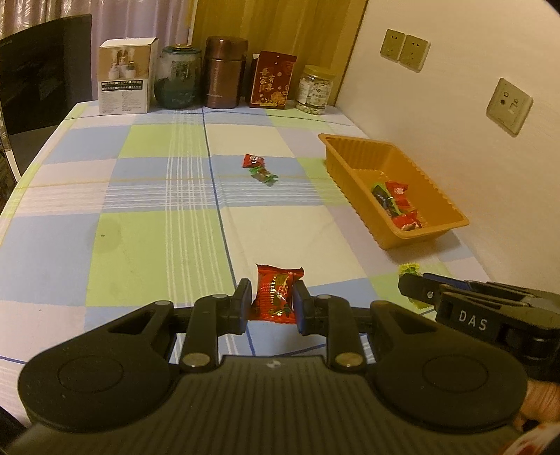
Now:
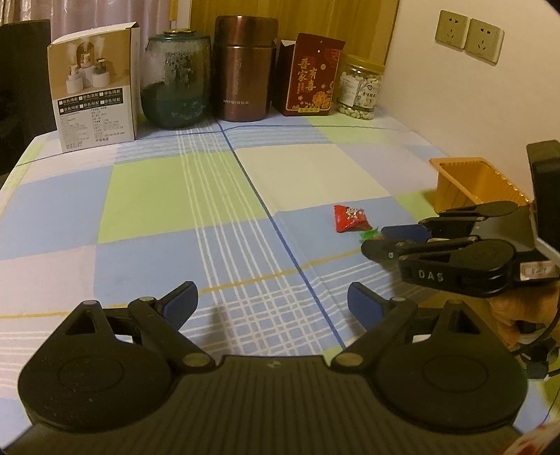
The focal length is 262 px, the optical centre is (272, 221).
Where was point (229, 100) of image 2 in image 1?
[210, 94]
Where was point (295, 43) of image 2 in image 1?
[258, 57]
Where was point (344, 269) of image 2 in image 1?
[237, 182]
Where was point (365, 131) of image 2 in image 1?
[307, 122]
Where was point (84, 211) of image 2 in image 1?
[112, 145]
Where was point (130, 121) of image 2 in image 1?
[145, 101]
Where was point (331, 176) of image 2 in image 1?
[258, 143]
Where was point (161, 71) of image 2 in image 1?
[167, 72]
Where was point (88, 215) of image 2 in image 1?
[114, 147]
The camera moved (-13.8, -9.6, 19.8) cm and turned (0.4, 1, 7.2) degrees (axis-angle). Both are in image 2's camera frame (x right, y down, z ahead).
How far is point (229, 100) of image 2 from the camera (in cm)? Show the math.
Match in image 1: (210, 94)
Lens distortion: too large to triangulate
Estimated depth ≈ 41.2 cm
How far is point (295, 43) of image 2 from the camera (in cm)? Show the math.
Match in image 1: (258, 57)
Lens distortion: too large to triangulate
Estimated depth ≈ 37.9 cm
